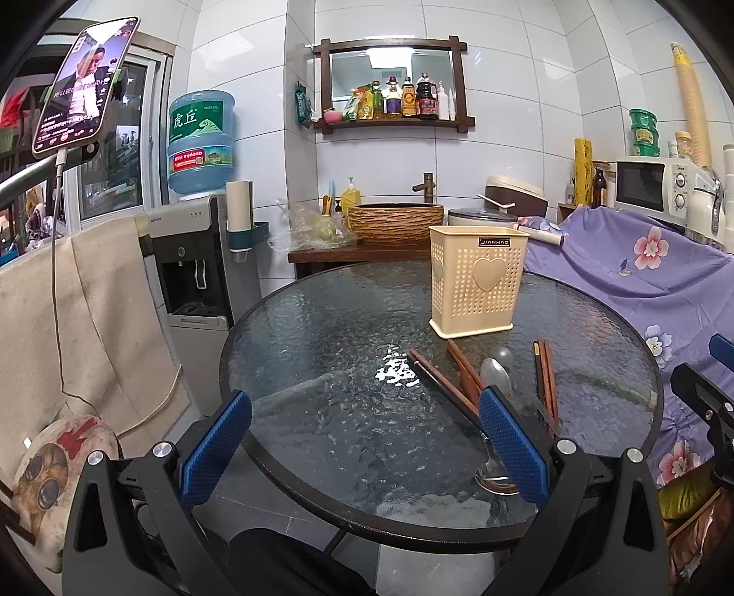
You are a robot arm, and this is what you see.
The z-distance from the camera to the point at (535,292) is 56.8 cm.
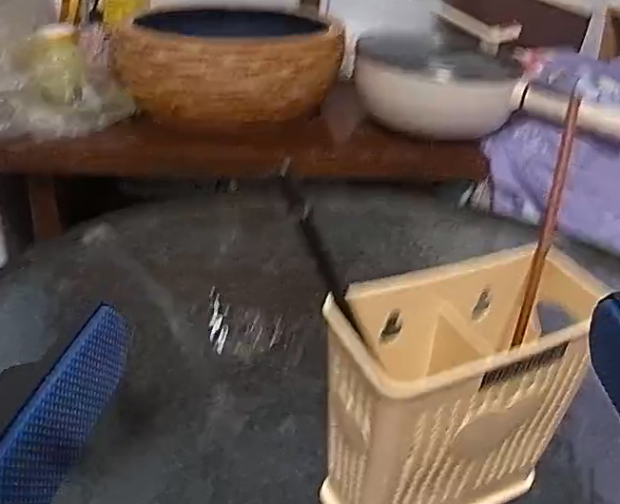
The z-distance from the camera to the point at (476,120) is 84.8 cm.
